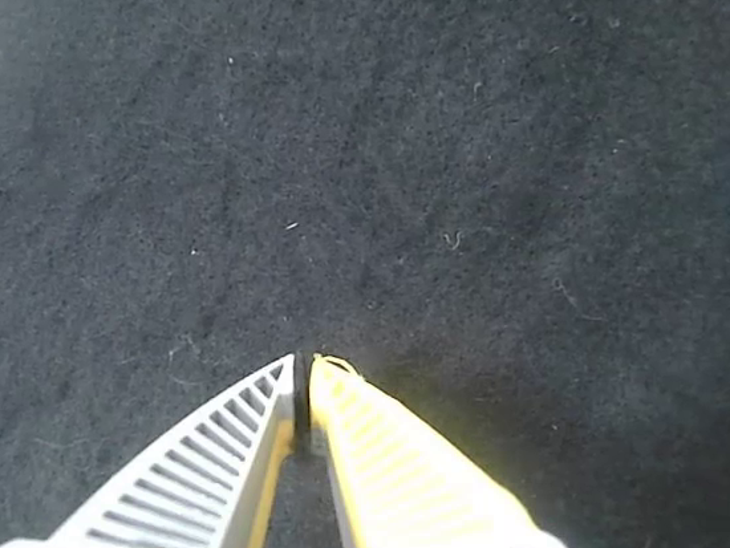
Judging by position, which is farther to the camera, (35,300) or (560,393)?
(35,300)

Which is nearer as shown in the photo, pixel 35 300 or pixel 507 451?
pixel 507 451

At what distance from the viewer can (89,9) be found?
17.0 cm

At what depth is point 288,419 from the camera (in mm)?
118

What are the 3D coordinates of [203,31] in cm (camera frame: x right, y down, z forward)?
(-4.4, -6.6, 16.3)

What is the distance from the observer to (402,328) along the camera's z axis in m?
0.142

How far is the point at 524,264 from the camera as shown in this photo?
0.462 feet

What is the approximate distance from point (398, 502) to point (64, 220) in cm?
12.2

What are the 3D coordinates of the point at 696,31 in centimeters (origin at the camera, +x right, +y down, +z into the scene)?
(7.6, -5.6, 14.4)

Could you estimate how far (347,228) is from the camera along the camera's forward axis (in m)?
0.148

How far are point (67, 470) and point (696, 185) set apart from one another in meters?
0.164

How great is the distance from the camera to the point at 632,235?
13.9 cm

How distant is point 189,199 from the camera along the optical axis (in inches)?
6.14

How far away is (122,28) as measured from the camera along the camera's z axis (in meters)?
0.168

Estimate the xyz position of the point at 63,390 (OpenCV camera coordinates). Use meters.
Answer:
(-0.078, 0.030, 0.152)

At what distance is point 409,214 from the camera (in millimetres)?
147

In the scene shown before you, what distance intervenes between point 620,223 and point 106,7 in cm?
14.9

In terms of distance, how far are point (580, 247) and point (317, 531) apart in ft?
0.287

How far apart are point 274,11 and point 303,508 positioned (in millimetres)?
127

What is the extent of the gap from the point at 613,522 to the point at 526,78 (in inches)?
3.99
